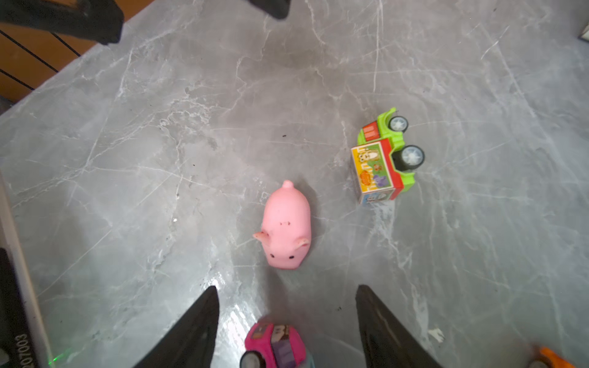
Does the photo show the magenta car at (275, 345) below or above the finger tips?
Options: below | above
below
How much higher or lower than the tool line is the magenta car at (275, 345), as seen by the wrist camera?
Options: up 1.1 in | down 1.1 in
down 1.1 in
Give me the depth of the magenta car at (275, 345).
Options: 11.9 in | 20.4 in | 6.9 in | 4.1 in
4.1 in
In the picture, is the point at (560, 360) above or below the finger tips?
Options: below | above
below
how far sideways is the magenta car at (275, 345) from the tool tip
left 0.2 in
